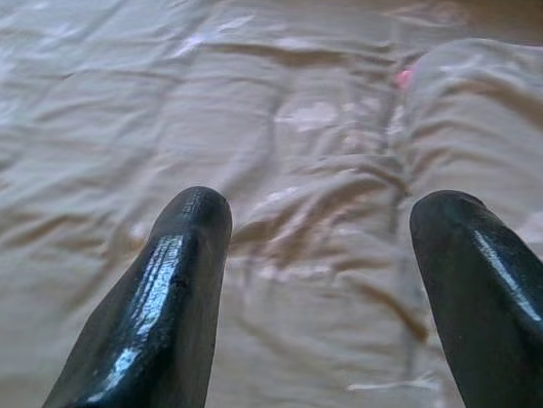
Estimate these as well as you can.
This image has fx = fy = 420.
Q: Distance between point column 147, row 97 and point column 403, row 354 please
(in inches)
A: 16.3 inches
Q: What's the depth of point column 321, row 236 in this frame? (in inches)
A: 15.6 inches
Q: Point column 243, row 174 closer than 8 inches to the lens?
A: No
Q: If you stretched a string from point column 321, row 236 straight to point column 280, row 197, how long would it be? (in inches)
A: 2.4 inches
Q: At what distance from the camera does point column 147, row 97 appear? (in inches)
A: 20.6 inches
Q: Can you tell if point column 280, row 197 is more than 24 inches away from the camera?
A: No
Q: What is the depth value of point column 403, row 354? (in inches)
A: 13.0 inches
